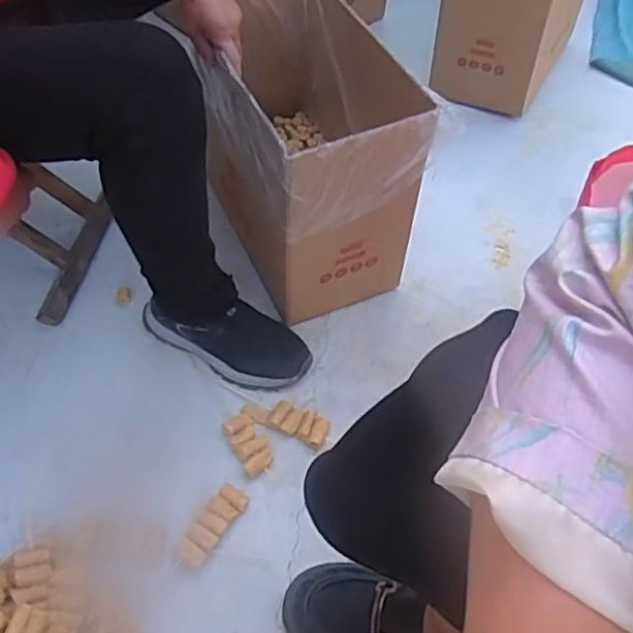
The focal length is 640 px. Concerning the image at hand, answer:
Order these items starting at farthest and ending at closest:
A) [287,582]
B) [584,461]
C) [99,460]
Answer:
1. [99,460]
2. [287,582]
3. [584,461]

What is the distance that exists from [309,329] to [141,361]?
9.52 inches

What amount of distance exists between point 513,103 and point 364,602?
94.7 centimetres

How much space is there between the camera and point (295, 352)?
0.868m

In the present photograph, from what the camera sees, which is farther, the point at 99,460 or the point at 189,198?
the point at 99,460

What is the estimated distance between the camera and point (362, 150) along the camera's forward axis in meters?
0.699

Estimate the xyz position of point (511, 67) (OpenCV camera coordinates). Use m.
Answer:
(0.354, -0.455, 1.179)

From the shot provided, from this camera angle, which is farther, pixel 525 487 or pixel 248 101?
pixel 248 101

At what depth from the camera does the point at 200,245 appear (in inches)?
28.75

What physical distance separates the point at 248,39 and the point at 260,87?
9.1cm

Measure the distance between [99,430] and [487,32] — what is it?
945 mm

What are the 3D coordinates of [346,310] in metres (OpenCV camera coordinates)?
(0.042, -0.010, 0.939)

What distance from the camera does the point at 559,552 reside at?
255 millimetres

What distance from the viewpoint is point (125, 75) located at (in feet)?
1.994

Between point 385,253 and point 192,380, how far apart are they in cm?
31.8

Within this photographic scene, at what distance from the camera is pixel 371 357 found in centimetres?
91.1

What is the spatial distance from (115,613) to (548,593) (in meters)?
0.543

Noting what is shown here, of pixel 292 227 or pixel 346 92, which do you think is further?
pixel 346 92

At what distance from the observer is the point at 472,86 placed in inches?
48.75

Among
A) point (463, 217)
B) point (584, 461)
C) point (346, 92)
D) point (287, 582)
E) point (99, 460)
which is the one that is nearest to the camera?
point (584, 461)

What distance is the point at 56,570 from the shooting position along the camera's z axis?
26.60 inches

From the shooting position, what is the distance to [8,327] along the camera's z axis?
904 mm

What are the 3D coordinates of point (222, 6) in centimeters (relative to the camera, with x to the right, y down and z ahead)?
(-11.7, -38.7, 77.1)
